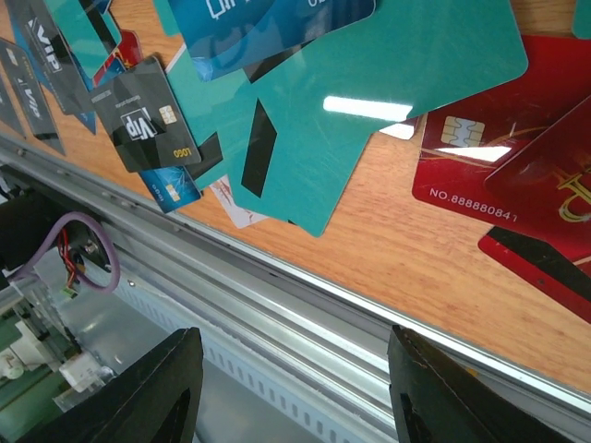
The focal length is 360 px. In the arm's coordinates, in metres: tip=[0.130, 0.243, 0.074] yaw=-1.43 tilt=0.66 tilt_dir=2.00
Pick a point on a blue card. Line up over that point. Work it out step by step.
Blue card: at (228, 34)
Going straight down, the gripper lands at: (399, 226)
Gap right in the picture ≈ -0.075 m
Gap up in the picture ≈ 0.060 m
Picture right, in the arm's axes = (cos(yaw), sin(yaw)) = (cos(-1.43), sin(-1.43)) = (0.140, -0.990)
Picture up, in the arm's axes = (-sin(yaw), cos(yaw)) = (0.990, 0.140)
Move = gap right × picture right + gap up × picture up = -0.075 × (0.140, -0.990) + 0.060 × (0.990, 0.140) = (0.049, 0.083) m
New position = tip + move = (0.130, 0.243) + (0.049, 0.083) = (0.179, 0.326) m
Length of the move = √(0.049² + 0.083²) = 0.096 m
Lined up already (within 0.02 m)? 0.096 ≥ 0.02, so no
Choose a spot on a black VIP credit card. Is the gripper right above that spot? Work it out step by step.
Black VIP credit card: at (136, 108)
Going straight down, the gripper lands at: (399, 226)
Gap right in the picture ≈ -0.154 m
Gap up in the picture ≈ 0.016 m
Picture right, in the arm's axes = (cos(yaw), sin(yaw)) = (cos(-1.43), sin(-1.43)) = (0.140, -0.990)
Picture up, in the arm's axes = (-sin(yaw), cos(yaw)) = (0.990, 0.140)
Move = gap right × picture right + gap up × picture up = -0.154 × (0.140, -0.990) + 0.016 × (0.990, 0.140) = (-0.006, 0.155) m
New position = tip + move = (0.130, 0.243) + (-0.006, 0.155) = (0.124, 0.398) m
Length of the move = √((-0.006)² + 0.155²) = 0.155 m
Lined up (within 0.02 m)? 0.155 ≥ 0.02, so no
